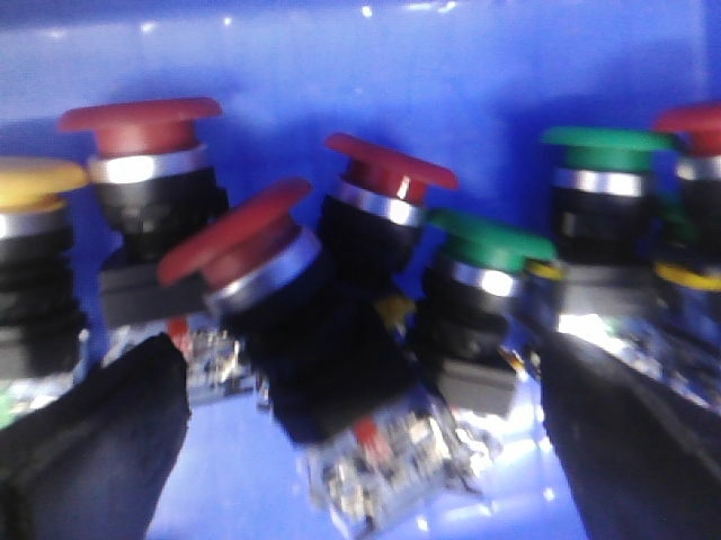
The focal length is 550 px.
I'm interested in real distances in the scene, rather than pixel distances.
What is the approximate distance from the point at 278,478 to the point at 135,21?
0.475 feet

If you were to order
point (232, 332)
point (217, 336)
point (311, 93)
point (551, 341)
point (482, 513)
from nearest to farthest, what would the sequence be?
point (551, 341) < point (232, 332) < point (217, 336) < point (311, 93) < point (482, 513)

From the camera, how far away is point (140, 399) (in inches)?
3.40

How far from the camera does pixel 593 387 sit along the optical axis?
0.088 m

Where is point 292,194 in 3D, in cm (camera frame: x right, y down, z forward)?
(-1.5, -1.1, 12.1)

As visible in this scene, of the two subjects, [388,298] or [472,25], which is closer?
[388,298]

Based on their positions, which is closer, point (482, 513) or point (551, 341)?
point (551, 341)

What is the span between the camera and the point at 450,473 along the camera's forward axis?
126 millimetres

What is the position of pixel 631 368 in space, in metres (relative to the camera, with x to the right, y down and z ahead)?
(0.042, 0.019, 0.086)

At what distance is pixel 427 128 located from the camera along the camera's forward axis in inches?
6.78

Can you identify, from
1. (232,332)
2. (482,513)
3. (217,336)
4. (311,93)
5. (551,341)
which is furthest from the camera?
(482,513)

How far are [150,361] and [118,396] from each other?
0.011 m

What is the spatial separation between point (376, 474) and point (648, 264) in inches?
3.75

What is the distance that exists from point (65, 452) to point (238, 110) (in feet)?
0.373

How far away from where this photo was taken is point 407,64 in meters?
0.169

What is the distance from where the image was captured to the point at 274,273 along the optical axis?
0.117 m

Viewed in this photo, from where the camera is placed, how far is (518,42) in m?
0.174

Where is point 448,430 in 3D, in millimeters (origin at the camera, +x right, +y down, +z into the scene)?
(20, 42, 127)

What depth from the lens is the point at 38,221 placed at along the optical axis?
0.132m

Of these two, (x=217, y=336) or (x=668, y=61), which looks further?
(x=668, y=61)

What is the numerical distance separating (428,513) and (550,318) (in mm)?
82

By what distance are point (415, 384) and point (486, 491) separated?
0.314 ft

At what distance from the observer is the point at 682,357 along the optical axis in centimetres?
15.3
